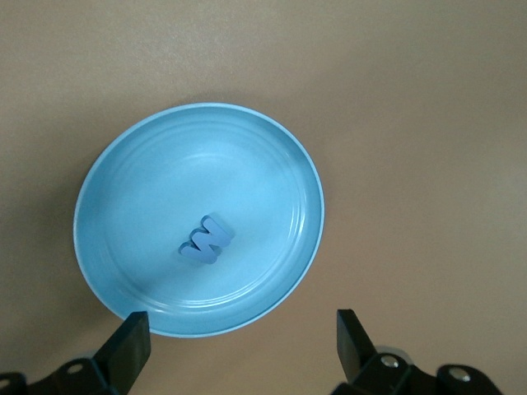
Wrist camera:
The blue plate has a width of 19.5 cm.
